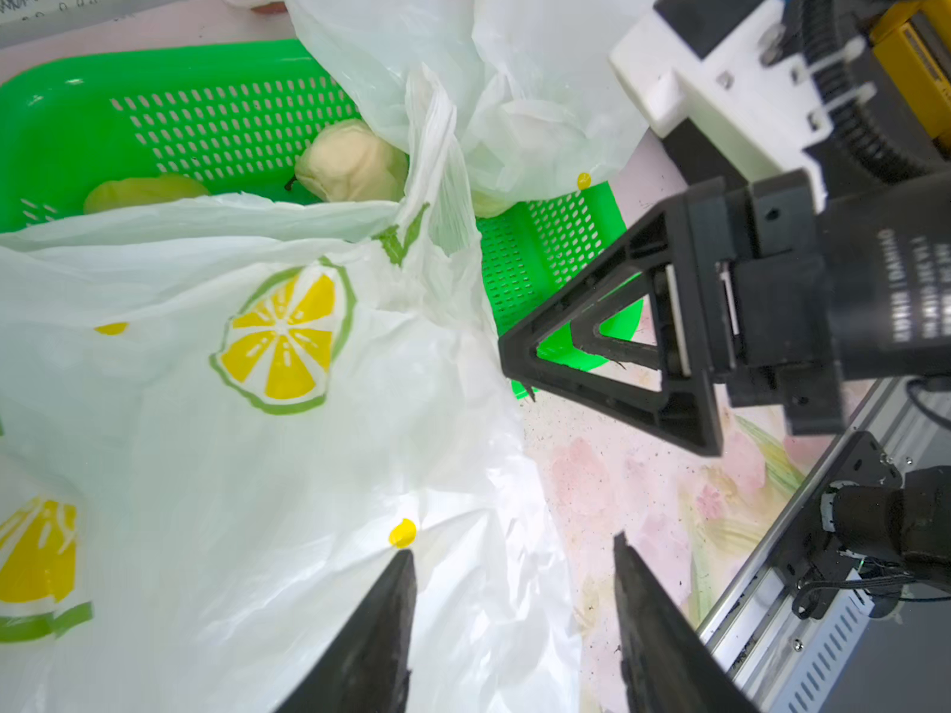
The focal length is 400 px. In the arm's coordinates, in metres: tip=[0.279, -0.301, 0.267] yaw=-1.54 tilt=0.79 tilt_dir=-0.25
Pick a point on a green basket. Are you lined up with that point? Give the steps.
Green basket: pixel (42, 118)
Where the gripper would land if it went straight down: (433, 500)
Offset right in the image ≈ -0.241 m
Offset up in the image ≈ 0.206 m
Image right, in the arm's axes = (cos(yaw), sin(yaw)) = (cos(-1.54), sin(-1.54)) = (0.031, -1.000)
Image up, in the arm's axes = (-sin(yaw), cos(yaw)) = (1.000, 0.031)
Move = offset right × image right + offset up × image up = -0.241 × (0.031, -1.000) + 0.206 × (1.000, 0.031) = (0.199, 0.247) m
Goal = tip + move = (0.279, -0.301) + (0.199, 0.247) = (0.478, -0.054) m
Distance to move = √(0.199² + 0.247²) = 0.317 m
Lined up (within 0.02 m)? 0.317 ≥ 0.02, so no
